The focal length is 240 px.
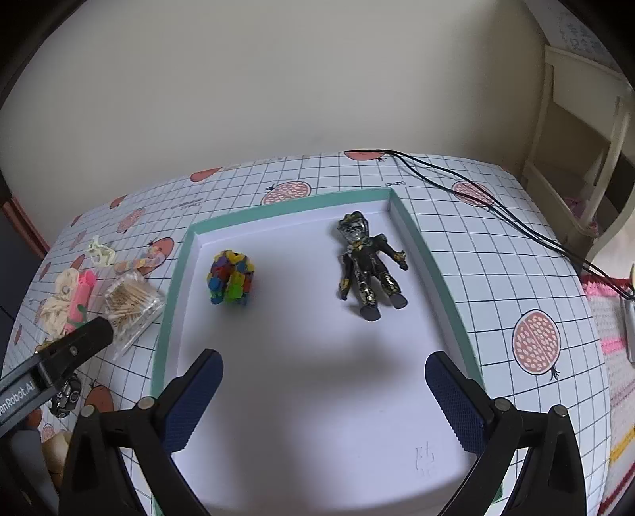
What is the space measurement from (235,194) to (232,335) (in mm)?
226

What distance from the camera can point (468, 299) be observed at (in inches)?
7.44

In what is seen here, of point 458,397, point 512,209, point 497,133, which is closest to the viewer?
point 458,397

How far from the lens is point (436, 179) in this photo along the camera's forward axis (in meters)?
0.300

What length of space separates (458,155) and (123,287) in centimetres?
56.6

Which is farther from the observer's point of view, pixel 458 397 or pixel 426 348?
pixel 426 348

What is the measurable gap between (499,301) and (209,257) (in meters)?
0.300

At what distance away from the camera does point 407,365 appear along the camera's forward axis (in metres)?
0.163

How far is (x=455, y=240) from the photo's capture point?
0.756ft

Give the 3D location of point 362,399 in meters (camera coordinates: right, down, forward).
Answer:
(0.028, 0.083, 0.153)

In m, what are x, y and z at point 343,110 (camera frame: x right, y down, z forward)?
(0.036, -0.291, 0.343)

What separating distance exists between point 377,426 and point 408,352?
0.060m

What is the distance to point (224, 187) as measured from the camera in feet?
1.144

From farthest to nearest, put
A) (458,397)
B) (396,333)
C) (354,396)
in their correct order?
(396,333) → (354,396) → (458,397)

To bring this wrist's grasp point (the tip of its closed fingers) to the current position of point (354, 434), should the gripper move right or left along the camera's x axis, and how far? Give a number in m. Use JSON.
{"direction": "right", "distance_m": 0.021}

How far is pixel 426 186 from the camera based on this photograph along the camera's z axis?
29.1cm

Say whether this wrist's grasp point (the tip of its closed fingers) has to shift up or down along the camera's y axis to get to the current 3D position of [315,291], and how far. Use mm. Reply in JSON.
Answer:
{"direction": "up", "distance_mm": 27}

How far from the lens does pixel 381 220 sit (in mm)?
254

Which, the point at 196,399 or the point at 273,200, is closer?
the point at 196,399

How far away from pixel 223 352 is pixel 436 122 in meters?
0.470

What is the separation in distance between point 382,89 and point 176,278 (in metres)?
0.408

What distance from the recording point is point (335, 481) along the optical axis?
121mm

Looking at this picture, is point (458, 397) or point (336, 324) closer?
point (458, 397)

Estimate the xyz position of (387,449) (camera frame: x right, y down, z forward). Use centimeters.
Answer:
(4.3, 11.2, 13.0)

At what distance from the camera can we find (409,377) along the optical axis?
0.157 m

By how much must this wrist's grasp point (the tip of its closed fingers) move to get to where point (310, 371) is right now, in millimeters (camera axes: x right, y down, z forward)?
(-10, 30, 40)

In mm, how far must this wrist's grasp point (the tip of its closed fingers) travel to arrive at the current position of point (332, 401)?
54
